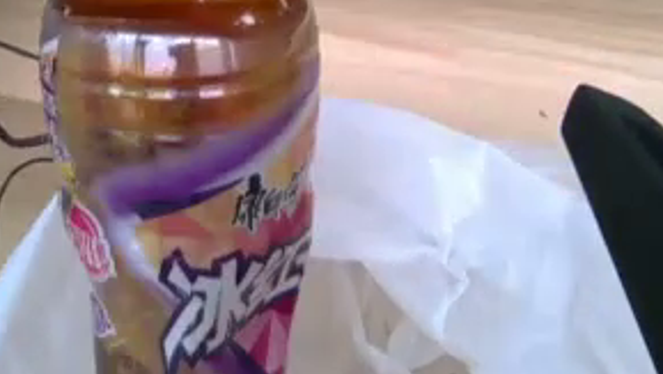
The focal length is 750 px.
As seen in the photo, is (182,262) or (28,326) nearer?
(182,262)

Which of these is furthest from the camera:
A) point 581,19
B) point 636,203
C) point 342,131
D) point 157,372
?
point 581,19

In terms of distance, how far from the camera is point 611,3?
432 mm

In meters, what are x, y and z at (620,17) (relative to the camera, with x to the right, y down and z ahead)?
(0.157, -0.094, 0.435)

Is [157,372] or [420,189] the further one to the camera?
[420,189]

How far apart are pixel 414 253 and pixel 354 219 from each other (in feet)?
0.093

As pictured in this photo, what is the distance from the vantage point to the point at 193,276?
0.163 metres

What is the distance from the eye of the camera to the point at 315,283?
336mm

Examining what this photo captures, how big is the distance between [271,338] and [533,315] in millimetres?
150

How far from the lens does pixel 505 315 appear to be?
0.311 m

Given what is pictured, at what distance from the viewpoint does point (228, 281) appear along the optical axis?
16.7cm

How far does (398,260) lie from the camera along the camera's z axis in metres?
0.327

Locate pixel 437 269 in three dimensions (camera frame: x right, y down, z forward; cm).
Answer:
(4.2, 3.4, 32.5)

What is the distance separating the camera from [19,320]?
211 mm

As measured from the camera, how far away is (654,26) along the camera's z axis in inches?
17.03

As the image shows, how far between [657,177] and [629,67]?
1.206 feet

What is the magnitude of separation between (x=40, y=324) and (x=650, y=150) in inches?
7.05

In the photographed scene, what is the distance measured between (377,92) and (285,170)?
1.101 feet

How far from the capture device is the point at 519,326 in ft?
1.010

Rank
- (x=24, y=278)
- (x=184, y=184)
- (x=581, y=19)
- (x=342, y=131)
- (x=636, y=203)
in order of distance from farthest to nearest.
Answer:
(x=581, y=19) > (x=342, y=131) > (x=24, y=278) > (x=184, y=184) > (x=636, y=203)

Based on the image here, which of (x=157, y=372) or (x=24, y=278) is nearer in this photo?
(x=157, y=372)

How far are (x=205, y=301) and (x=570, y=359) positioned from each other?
17.6 centimetres

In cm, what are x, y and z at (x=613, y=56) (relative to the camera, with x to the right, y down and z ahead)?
(15.6, -7.4, 44.5)
